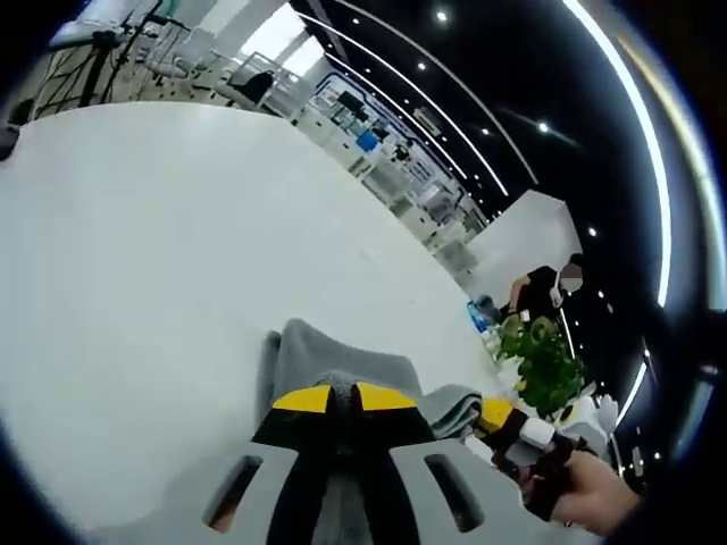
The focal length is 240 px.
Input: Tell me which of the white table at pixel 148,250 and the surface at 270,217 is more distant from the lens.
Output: The surface at 270,217
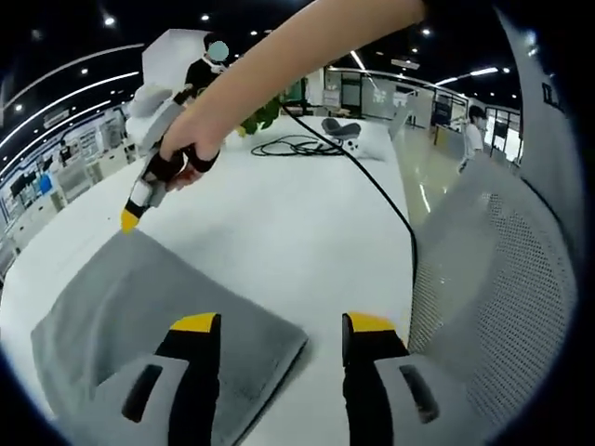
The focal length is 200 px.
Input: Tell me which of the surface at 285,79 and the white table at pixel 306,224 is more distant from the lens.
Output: The white table at pixel 306,224
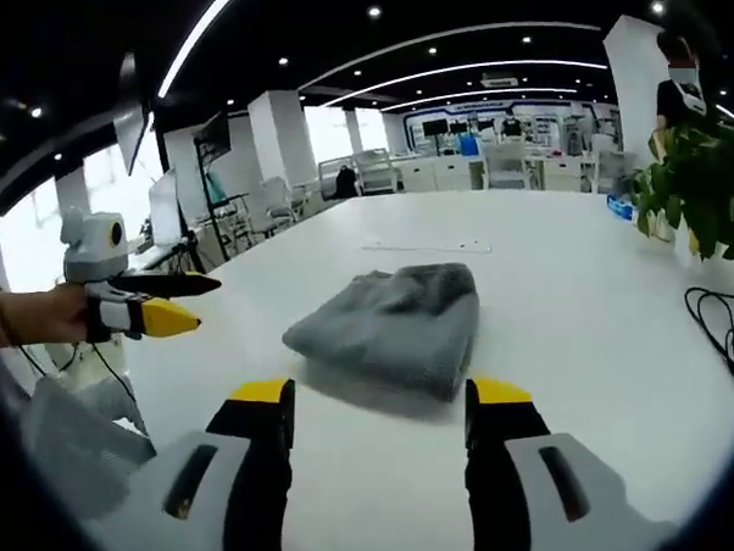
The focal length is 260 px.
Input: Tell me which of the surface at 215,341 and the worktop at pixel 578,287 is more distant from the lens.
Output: The surface at 215,341
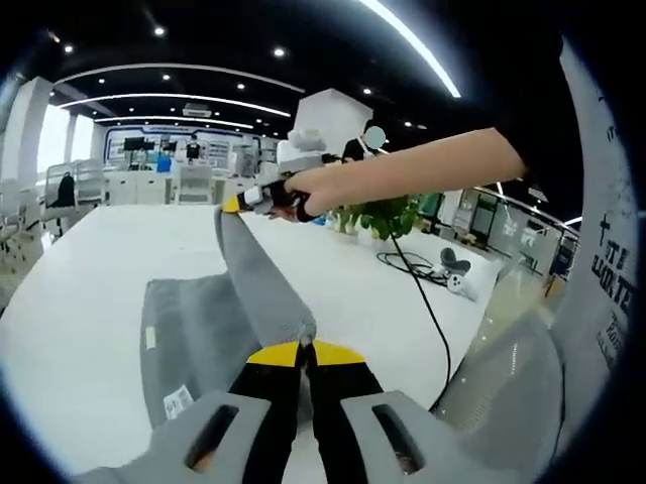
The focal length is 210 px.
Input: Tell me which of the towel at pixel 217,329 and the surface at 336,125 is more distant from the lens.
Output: The surface at 336,125
